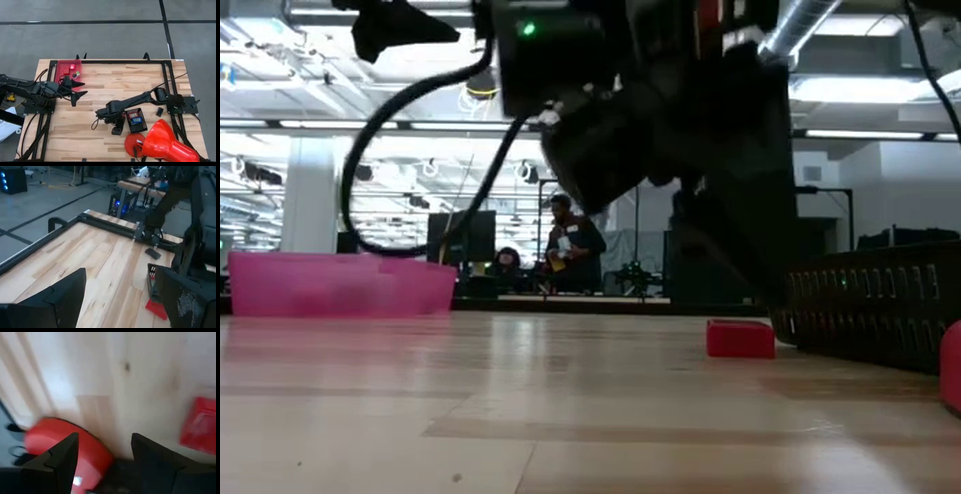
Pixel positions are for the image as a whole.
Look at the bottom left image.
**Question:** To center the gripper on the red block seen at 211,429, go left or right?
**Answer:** Right for the red block seen at 211,429.

